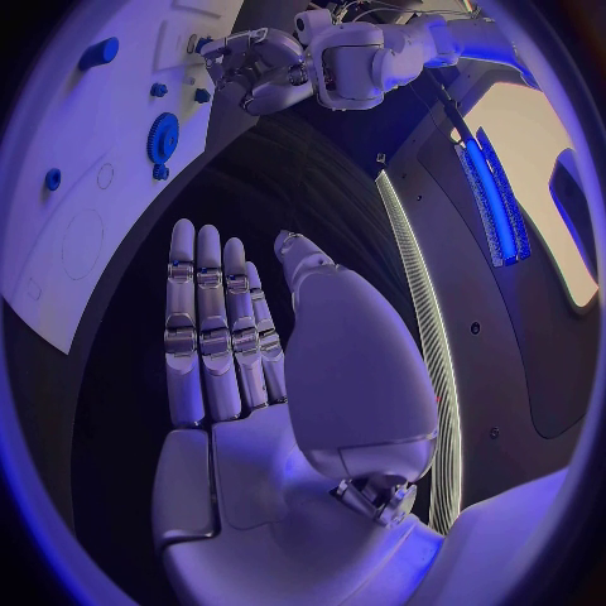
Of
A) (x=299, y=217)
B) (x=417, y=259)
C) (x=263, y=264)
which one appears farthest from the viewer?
(x=417, y=259)

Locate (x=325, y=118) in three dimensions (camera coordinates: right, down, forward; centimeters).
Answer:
(41.1, -227.3, 201.1)

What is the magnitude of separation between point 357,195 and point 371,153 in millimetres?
1500

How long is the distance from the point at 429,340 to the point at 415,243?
85.6 cm

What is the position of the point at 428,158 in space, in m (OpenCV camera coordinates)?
(1.691, -1.501, 1.517)

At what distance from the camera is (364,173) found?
7.795 feet

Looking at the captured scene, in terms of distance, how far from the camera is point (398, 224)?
1.79 meters

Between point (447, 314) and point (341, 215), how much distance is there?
3.438 feet

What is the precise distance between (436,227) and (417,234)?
224 millimetres

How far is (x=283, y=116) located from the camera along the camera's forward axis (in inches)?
61.08

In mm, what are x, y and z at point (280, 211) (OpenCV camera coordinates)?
(-80, -338, 744)

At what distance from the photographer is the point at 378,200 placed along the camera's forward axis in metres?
2.05

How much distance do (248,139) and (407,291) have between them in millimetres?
1580

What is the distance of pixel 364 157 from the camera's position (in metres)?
2.37

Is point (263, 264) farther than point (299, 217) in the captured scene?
No

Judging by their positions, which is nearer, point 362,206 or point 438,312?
point 438,312

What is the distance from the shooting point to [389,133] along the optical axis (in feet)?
6.63

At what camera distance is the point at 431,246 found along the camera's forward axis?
4.350 feet

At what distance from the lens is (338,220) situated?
1045 mm

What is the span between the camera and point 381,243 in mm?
1383

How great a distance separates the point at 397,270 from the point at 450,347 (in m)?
0.69

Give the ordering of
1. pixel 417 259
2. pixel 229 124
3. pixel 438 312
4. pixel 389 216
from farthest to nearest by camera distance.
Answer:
pixel 389 216, pixel 417 259, pixel 438 312, pixel 229 124
